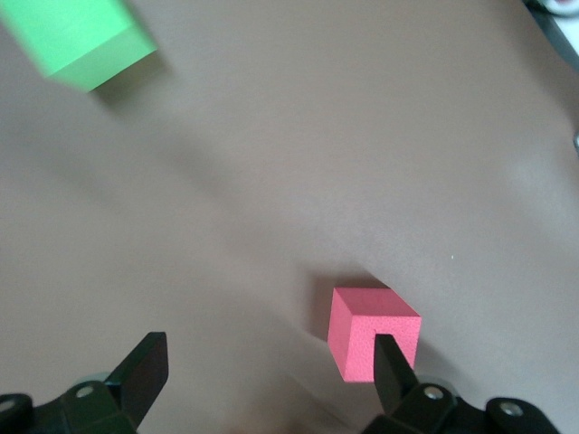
If the items were listed from top to bottom as they appear in the image, would the green block at (81,42) come after the red block at (365,312)?
Answer: no
If the green block at (81,42) is towed to the right on screen, is it being pulled toward the red block at (365,312)?
Answer: yes
Working up from the photo's lower edge, would the red block at (365,312) be met later than the green block at (81,42)?
Answer: no
If a robot used the red block at (365,312)'s position as its estimate of where the green block at (81,42) is, which way would that estimate be off in the image, left or right?
Answer: right
